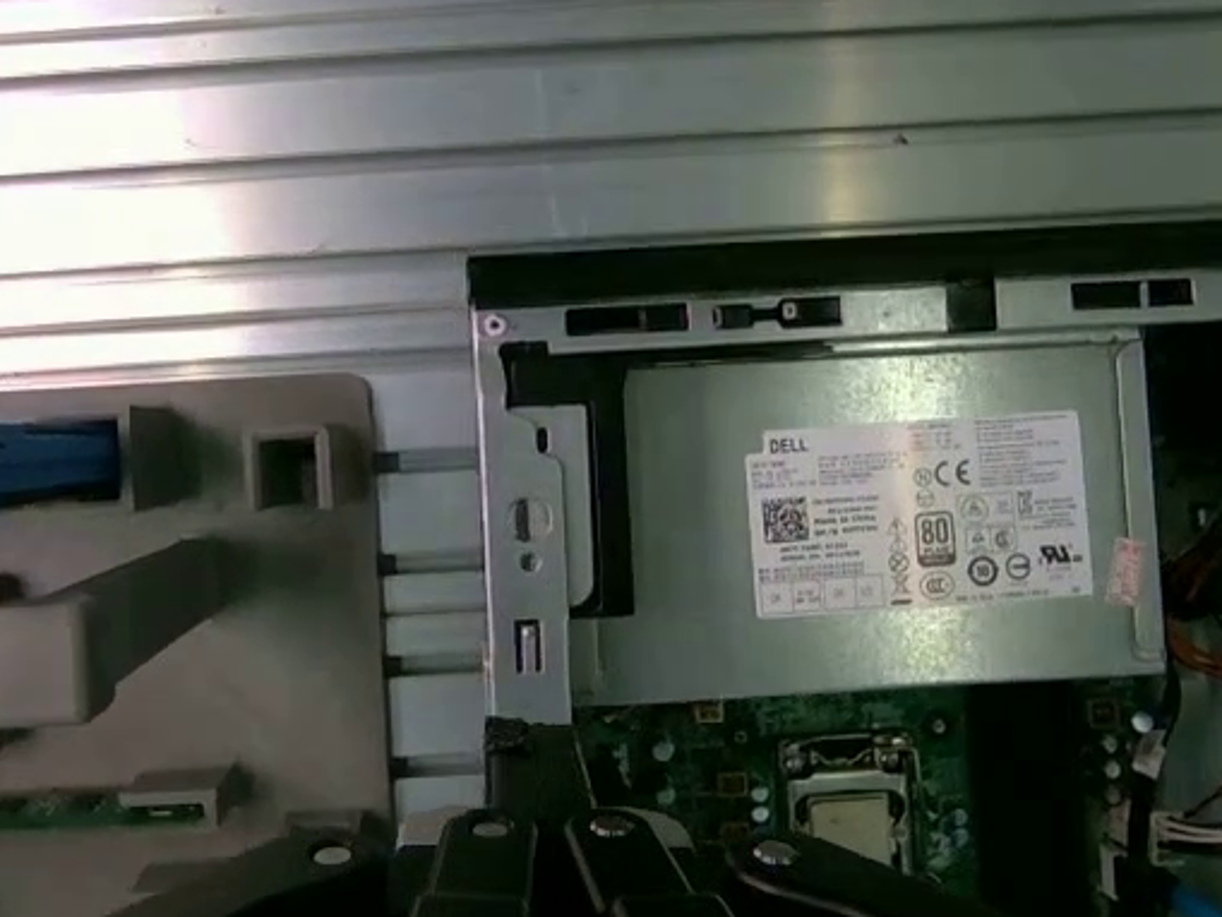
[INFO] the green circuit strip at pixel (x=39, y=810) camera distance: 34.9 centimeters
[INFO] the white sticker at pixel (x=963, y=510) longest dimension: 7.7 centimeters
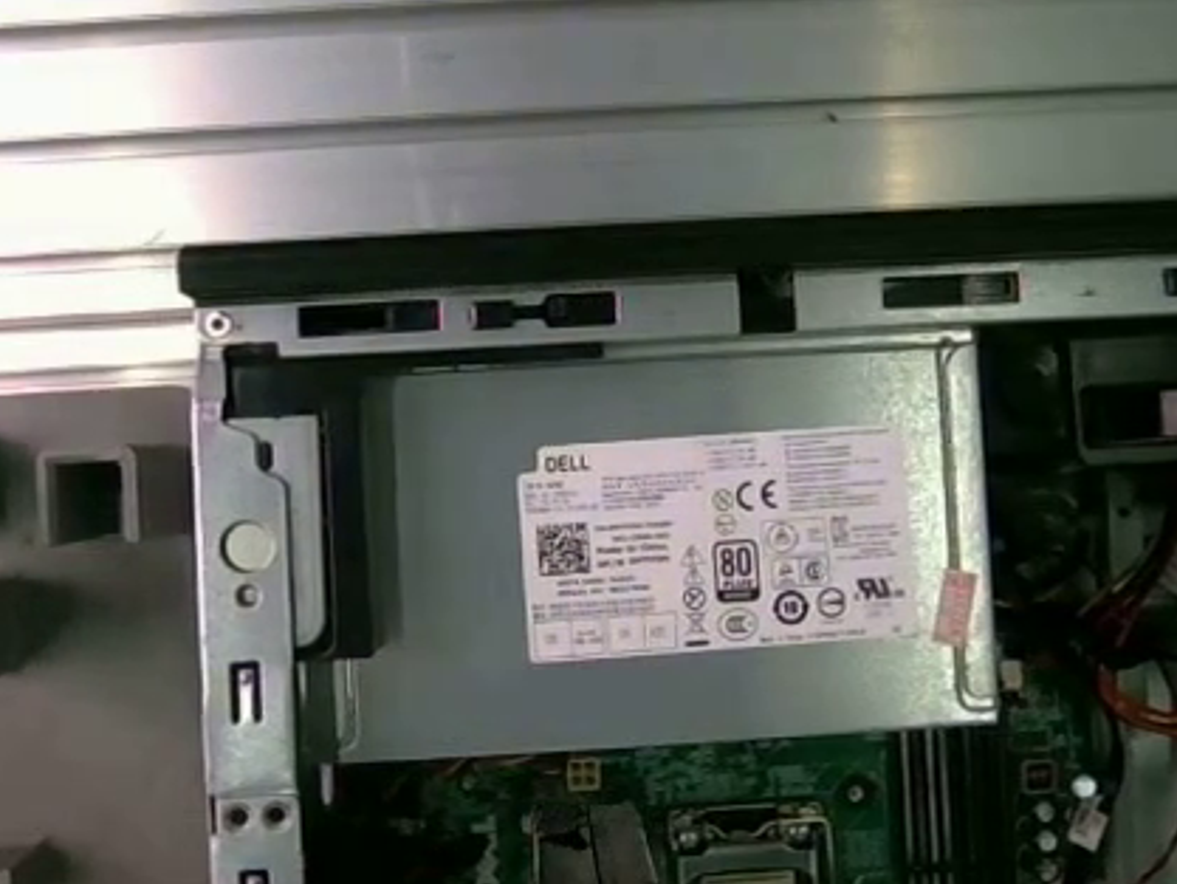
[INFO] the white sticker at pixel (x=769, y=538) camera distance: 22.1 centimeters
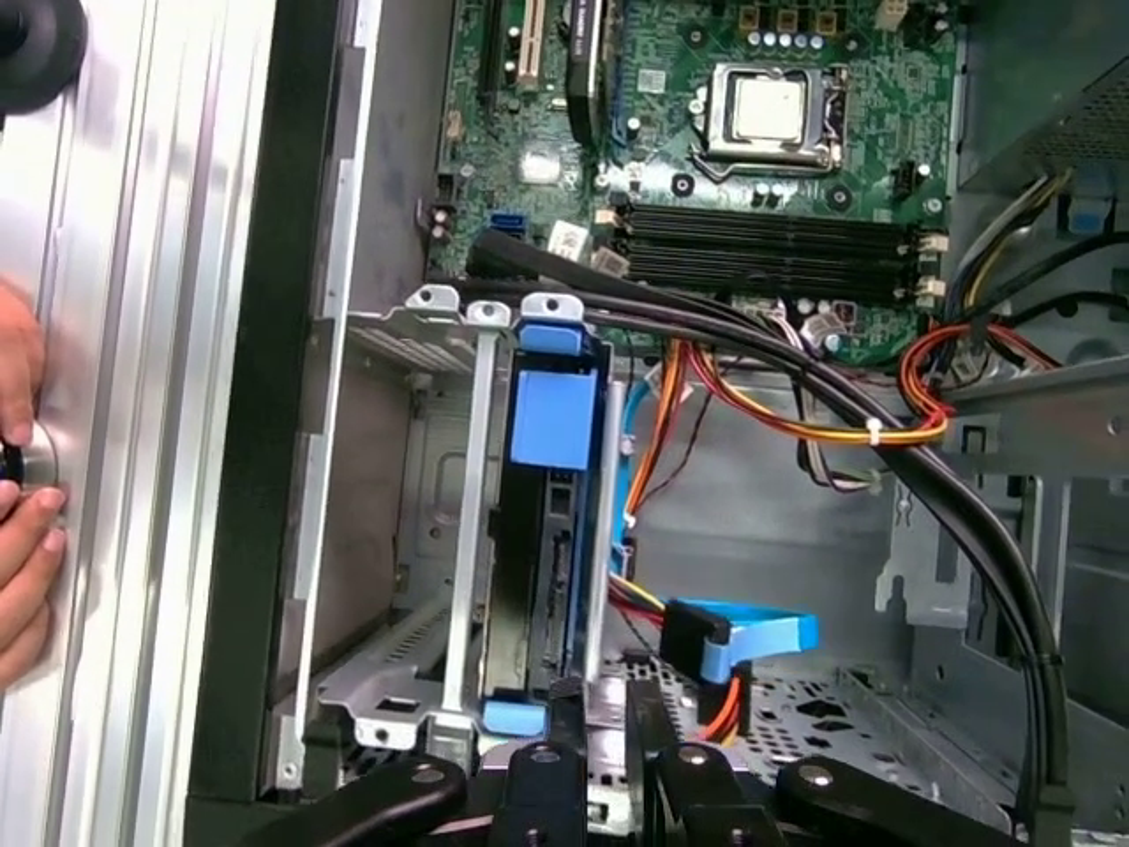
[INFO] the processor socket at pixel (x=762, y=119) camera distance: 33.1 centimeters
